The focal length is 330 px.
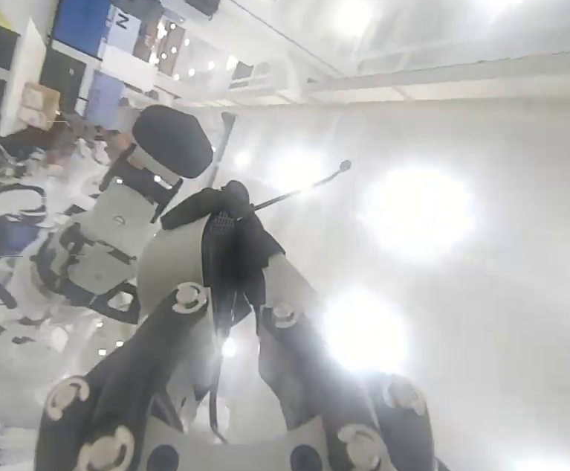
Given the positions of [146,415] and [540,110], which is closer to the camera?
[146,415]

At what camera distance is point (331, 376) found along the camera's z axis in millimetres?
80

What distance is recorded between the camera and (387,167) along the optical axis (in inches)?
124.18

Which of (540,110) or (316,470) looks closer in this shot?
(316,470)

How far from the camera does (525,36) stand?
7.490 feet

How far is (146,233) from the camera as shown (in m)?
0.228

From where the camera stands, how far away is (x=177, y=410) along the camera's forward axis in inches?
3.27

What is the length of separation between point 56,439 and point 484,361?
245.5 cm

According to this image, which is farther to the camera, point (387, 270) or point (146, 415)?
point (387, 270)

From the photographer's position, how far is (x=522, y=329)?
6.596 ft

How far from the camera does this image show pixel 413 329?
2503 millimetres

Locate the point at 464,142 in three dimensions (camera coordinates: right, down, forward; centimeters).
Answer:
(128.4, -69.1, 262.3)

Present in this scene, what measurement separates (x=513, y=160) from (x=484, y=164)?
168 mm

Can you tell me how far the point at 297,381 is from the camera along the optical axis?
0.278ft

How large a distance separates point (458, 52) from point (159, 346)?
128.59 inches

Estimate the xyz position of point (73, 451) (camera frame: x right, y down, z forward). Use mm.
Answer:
(-43, 44, 63)

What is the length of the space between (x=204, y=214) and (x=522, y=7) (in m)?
3.089

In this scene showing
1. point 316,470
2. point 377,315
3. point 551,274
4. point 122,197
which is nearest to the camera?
point 316,470

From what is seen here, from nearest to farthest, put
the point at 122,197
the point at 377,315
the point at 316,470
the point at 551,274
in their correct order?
the point at 316,470
the point at 122,197
the point at 551,274
the point at 377,315

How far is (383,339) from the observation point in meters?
2.638

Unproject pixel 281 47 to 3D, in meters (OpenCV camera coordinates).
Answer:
(-0.086, -2.294, 4.010)

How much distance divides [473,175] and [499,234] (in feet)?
1.628

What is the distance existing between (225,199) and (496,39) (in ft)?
9.866
